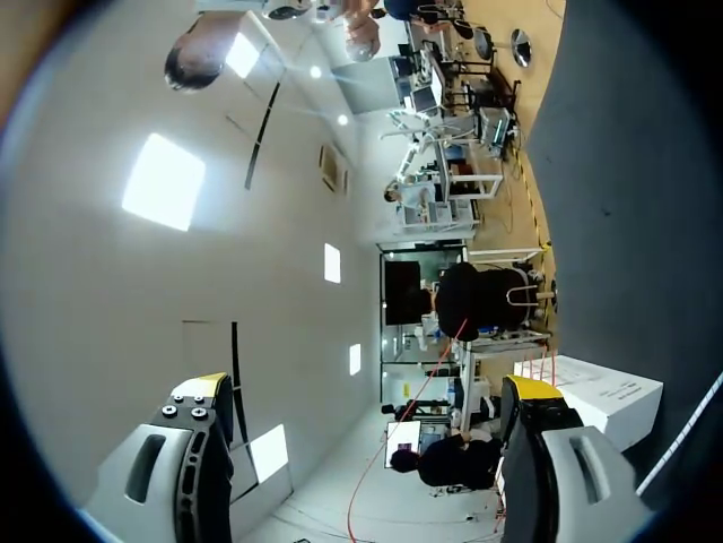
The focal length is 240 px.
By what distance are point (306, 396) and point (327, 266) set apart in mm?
1997

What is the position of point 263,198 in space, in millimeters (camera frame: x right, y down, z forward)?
(-1099, -825, 2264)

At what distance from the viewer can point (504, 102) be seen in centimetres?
156.4

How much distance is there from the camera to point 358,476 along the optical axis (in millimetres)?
2607

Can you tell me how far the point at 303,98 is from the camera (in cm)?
289.7

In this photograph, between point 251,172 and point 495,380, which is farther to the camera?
point 495,380

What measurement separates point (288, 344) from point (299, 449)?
155.2 cm

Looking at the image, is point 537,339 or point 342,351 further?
point 342,351

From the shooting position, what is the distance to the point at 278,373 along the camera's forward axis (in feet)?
7.76

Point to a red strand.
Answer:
(414, 401)

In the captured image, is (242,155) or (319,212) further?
(319,212)

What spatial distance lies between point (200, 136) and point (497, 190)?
3.40 m

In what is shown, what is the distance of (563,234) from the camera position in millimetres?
331

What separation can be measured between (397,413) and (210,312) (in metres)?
2.68

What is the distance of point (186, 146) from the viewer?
4.074ft

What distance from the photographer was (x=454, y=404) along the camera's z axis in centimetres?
169.3

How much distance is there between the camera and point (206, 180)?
1.50 meters

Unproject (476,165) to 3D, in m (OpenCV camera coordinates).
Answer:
(1.835, -1.868, 3.416)
